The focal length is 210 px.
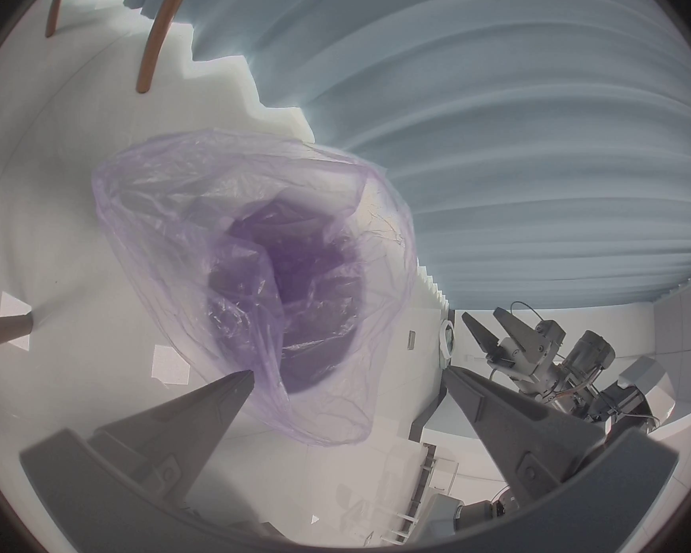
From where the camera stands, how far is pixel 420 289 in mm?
1388

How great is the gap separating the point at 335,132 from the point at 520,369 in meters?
0.63

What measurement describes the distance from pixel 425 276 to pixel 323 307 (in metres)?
1.36

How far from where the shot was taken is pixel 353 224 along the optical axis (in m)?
0.26

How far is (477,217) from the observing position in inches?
29.40

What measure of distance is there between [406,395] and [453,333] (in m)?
1.39

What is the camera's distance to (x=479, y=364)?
199.2 centimetres

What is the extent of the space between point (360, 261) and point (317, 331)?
0.357 ft

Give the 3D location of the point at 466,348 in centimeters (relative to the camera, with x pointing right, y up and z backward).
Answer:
(142.0, -85.3, -214.0)

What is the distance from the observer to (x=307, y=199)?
203 mm

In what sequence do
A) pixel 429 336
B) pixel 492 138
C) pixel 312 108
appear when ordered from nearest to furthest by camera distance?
pixel 492 138
pixel 312 108
pixel 429 336

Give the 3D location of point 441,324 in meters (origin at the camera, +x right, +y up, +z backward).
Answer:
(1.017, -0.510, -2.055)

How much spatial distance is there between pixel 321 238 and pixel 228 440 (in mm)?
453

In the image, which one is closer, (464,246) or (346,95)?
(346,95)

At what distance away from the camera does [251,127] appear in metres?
0.39

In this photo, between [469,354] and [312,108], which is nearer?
[312,108]

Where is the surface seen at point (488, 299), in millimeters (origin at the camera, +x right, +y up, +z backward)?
(1378, -228, -1741)

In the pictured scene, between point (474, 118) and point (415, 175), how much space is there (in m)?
0.30

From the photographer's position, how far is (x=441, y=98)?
0.32m

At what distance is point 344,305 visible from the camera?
0.28 metres

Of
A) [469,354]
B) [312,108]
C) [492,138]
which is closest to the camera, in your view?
[492,138]

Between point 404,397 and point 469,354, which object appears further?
point 469,354

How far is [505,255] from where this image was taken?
957 millimetres
